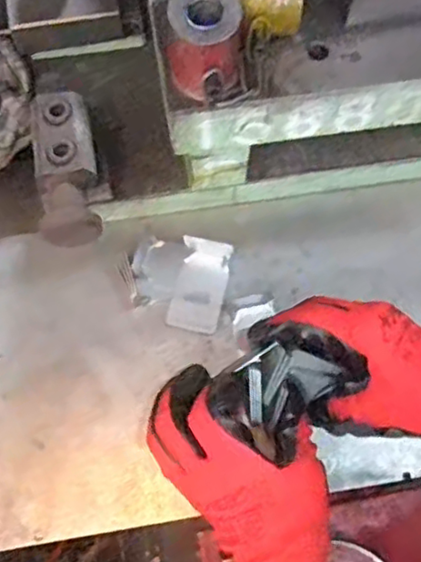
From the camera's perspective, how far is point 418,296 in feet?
1.53

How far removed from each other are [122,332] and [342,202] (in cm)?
19.7

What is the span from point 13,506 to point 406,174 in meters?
0.37

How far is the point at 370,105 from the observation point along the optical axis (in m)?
0.40

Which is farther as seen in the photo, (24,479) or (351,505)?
(351,505)

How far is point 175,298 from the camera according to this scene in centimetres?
46.2

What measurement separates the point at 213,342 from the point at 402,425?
5.69 inches

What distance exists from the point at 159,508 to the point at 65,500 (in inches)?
2.50

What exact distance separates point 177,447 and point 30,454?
0.388 feet

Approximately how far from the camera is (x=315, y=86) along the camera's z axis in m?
0.38

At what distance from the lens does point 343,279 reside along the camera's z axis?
469 millimetres

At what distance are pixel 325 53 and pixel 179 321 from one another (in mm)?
202

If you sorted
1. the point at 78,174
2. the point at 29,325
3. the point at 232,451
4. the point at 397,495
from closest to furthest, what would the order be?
the point at 232,451
the point at 78,174
the point at 29,325
the point at 397,495

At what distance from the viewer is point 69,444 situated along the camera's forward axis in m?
0.43

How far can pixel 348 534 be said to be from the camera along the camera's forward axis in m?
0.50

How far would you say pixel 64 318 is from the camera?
0.46 m

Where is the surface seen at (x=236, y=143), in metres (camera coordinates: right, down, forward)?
(0.017, -0.087, 0.407)

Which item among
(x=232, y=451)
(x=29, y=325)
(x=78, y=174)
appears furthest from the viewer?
(x=29, y=325)

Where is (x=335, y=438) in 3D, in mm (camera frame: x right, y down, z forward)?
(87, 109, 436)

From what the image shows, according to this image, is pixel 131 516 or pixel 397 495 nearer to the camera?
pixel 131 516

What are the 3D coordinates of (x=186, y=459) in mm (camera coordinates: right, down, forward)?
(-14, 105, 372)

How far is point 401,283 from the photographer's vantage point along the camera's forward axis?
46.8 cm

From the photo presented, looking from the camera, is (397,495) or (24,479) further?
(397,495)
